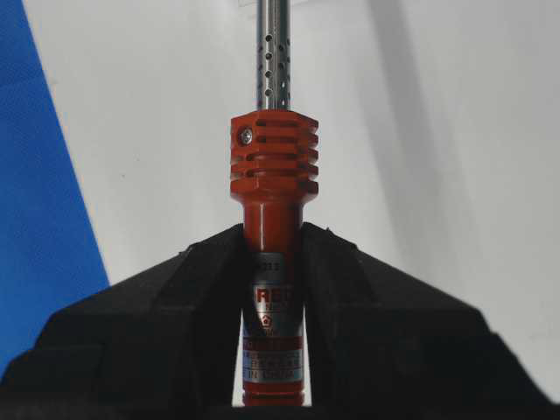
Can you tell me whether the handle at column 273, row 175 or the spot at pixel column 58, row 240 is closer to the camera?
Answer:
handle at column 273, row 175
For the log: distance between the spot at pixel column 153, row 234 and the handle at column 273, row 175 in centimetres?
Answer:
10.8
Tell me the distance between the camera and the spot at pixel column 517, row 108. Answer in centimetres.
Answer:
22.8
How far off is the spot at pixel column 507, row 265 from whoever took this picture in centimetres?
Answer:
23.6
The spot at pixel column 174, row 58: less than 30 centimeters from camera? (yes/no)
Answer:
Yes
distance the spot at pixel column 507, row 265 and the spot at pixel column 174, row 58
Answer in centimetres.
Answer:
16.1
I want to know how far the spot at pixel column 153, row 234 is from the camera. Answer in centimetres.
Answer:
24.0
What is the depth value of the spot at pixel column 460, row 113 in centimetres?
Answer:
22.9
